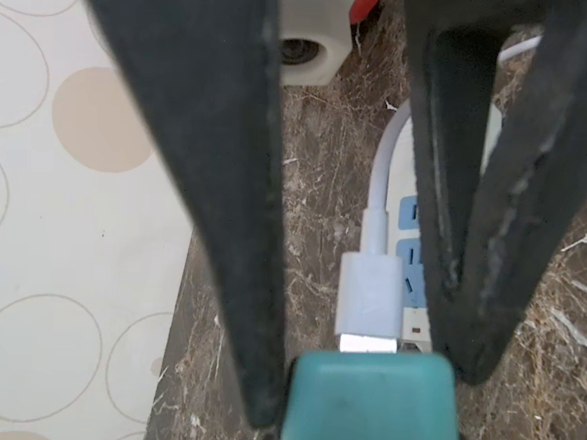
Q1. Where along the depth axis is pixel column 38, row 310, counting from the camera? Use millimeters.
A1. 481 mm.

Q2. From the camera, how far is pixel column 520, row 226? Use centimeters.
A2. 6.2 cm.

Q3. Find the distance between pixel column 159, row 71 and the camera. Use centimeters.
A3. 4.2 cm.

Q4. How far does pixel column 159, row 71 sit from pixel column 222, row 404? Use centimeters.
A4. 38.8 cm.

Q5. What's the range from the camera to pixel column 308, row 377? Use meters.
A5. 0.070 m.

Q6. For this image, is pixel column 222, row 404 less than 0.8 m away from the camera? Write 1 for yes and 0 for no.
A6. 1

